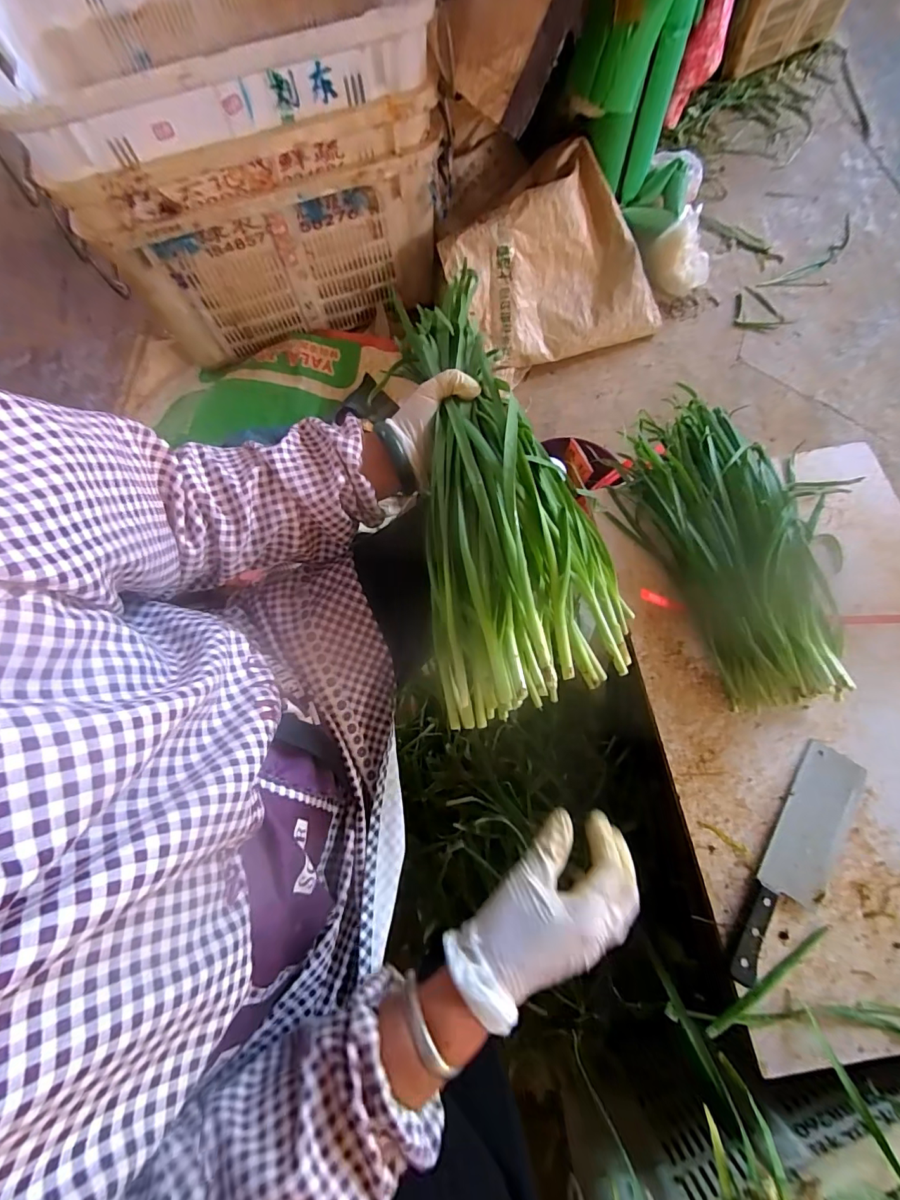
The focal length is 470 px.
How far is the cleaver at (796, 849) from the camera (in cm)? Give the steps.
Endpoints: (840, 753), (748, 988)
Physical size ≈ 27.1 cm
Apparent size = √((840 - 748)² + (988 - 753)²) = 252 px
Depth = focal length × physical size / apparent size = 470 × 27.1 / 252 = 50.5 cm
